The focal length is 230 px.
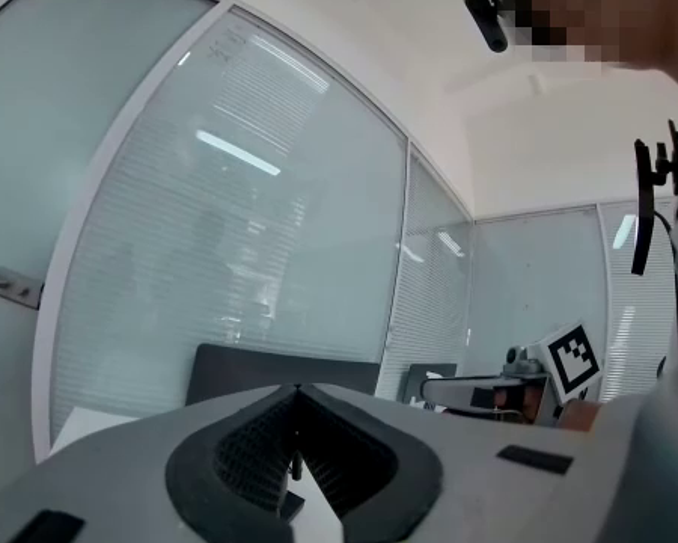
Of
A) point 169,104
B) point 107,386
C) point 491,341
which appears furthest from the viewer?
point 491,341

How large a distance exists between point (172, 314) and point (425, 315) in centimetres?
136.4

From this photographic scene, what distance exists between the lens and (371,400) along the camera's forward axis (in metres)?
0.096

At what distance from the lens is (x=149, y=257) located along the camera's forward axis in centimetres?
46.8

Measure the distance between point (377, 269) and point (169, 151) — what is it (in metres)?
0.948

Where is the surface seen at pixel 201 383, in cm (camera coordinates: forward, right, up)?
(51.5, -37.1, -31.7)

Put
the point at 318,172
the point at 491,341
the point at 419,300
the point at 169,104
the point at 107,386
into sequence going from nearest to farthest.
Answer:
the point at 107,386 < the point at 169,104 < the point at 318,172 < the point at 419,300 < the point at 491,341

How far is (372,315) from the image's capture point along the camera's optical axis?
1055 mm

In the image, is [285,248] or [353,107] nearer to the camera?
[285,248]

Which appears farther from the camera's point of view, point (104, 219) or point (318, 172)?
point (318, 172)

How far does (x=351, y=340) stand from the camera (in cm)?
95.6

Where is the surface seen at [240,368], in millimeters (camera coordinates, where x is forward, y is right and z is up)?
(594, -283, -290)

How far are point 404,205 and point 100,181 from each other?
1.352 metres

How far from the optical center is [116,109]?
38.1 centimetres

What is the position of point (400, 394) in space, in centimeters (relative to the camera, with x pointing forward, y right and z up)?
(122.9, 37.0, -70.4)

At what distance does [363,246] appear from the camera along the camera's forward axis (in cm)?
102.5

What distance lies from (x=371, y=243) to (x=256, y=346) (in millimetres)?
676

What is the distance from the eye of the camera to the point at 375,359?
1065 millimetres

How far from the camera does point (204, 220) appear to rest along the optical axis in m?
0.571

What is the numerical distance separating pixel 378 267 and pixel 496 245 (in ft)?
5.423

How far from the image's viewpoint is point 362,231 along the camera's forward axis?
102.5cm

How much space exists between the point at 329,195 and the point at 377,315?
0.591 m

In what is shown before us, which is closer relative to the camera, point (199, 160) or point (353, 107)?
point (199, 160)
